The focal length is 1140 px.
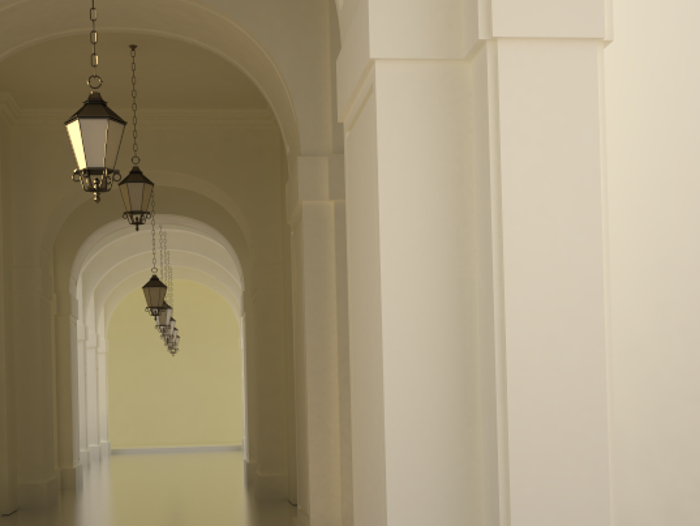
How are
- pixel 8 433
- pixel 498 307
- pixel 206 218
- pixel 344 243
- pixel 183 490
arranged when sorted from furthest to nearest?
pixel 206 218 > pixel 183 490 > pixel 8 433 > pixel 344 243 > pixel 498 307

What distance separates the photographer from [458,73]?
6.66 metres

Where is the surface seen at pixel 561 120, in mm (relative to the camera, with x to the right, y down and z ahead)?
(1134, -755, 6295)

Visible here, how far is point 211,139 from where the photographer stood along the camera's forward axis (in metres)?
19.6

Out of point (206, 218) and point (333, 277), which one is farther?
point (206, 218)

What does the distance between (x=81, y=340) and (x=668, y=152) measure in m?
26.0

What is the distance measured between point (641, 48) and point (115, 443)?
3901 centimetres

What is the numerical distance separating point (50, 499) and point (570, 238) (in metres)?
14.7

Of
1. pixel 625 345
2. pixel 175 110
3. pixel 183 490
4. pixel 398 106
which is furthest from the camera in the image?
pixel 183 490

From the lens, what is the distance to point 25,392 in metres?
18.7

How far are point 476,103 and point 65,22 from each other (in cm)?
668

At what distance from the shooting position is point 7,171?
1871 cm

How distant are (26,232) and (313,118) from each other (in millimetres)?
9356

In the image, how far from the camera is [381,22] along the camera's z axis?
21.7 feet

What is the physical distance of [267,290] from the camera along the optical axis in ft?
63.7

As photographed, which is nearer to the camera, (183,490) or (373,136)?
(373,136)

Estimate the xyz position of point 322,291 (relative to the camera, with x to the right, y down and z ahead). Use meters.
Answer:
(-0.26, 0.28, 10.95)

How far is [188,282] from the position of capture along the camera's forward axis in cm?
4526

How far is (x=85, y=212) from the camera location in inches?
931

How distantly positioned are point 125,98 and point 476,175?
13.0 metres

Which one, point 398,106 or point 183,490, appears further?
point 183,490

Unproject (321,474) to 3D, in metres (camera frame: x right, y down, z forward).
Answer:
(-0.27, 2.01, 10.74)

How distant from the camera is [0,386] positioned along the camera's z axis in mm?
17677
